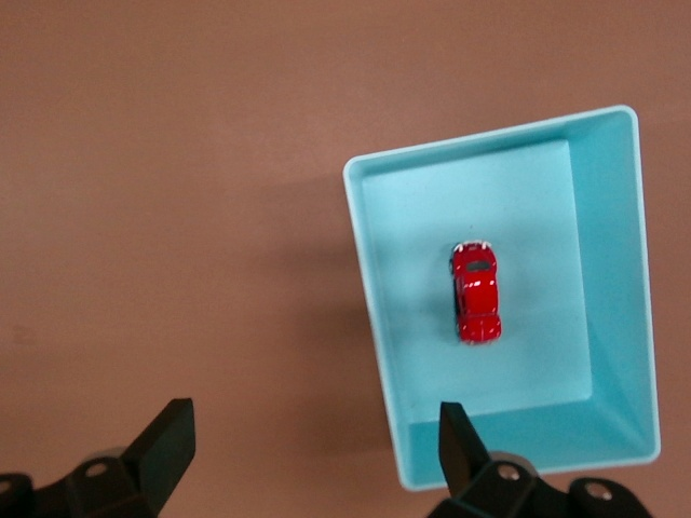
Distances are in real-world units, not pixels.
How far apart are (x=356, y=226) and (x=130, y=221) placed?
0.275m

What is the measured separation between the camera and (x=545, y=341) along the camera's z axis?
465mm

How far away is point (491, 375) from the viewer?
47.6 centimetres

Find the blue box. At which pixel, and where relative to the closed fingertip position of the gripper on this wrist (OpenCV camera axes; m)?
(486, 139), offset (0.129, -0.164, 0.193)

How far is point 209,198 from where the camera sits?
0.458 meters

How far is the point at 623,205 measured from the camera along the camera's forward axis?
1.191 feet

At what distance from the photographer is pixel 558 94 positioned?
1.375 ft

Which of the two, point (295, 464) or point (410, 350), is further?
point (295, 464)

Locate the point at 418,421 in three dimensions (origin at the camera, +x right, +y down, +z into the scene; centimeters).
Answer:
(8.3, 19.0, 49.2)

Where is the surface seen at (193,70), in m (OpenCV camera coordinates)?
(-0.162, -0.200, 0.436)

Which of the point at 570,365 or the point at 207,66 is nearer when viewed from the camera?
the point at 207,66

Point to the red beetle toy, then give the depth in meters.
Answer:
(475, 292), 0.424 meters

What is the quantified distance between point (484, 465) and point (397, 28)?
420 mm

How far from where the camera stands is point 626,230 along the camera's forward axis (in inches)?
14.36

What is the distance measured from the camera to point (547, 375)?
18.59 inches

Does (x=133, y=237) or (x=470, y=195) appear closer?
(x=470, y=195)

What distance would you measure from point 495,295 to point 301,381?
239 mm

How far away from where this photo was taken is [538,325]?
46.2 cm

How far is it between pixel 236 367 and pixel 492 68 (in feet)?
1.408
